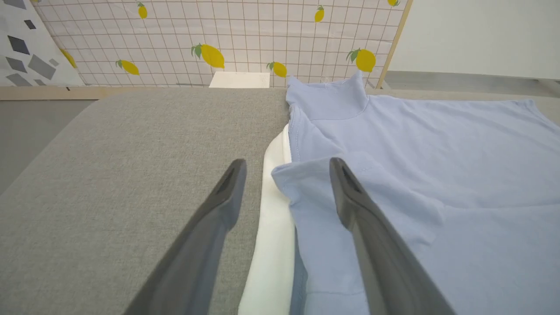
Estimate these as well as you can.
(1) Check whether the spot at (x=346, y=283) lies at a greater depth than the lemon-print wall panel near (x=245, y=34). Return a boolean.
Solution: False
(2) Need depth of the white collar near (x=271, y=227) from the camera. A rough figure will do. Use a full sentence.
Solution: The white collar near (x=271, y=227) has a depth from the camera of 19 cm.
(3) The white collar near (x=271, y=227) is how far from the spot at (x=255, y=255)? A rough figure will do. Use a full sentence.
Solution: The white collar near (x=271, y=227) lies at a distance from the spot at (x=255, y=255) of about 3 cm.
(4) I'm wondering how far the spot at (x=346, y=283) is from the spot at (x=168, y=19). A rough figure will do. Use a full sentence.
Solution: The Euclidean distance from the spot at (x=168, y=19) to the spot at (x=346, y=283) measures 85 cm.
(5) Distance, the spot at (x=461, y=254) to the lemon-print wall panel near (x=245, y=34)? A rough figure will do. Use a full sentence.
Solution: The segment joining the spot at (x=461, y=254) and the lemon-print wall panel near (x=245, y=34) has a length of 78 cm.
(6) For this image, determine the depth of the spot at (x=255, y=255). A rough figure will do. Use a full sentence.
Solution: The spot at (x=255, y=255) appears at a camera distance of 18 cm.
